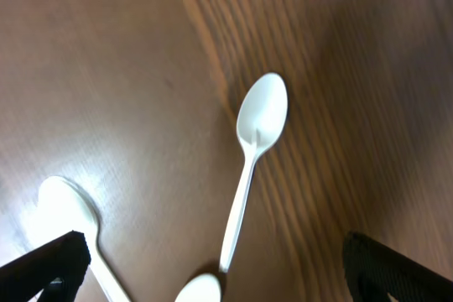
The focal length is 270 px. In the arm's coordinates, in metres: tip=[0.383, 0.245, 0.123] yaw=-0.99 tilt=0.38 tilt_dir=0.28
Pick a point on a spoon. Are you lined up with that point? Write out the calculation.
Spoon: pixel (65, 205)
Going straight down, the gripper lands at: (191, 176)
Error right in the picture ≈ -0.100 m
Error up in the picture ≈ -0.023 m
Picture right, in the arm's axes = (cos(yaw), sin(yaw)) = (cos(-0.99), sin(-0.99)) = (0.549, -0.836)
Picture up, in the arm's axes = (-sin(yaw), cos(yaw)) = (0.836, 0.549)
Move = error right × picture right + error up × picture up = -0.100 × (0.549, -0.836) + (-0.023) × (0.836, 0.549) = (-0.074, 0.071) m
Goal = tip + move = (0.383, 0.245) + (-0.074, 0.071) = (0.309, 0.316) m
Length of the move = √((-0.074)² + 0.071²) = 0.103 m
Lined up (within 0.02 m)? 0.103 ≥ 0.02, so no
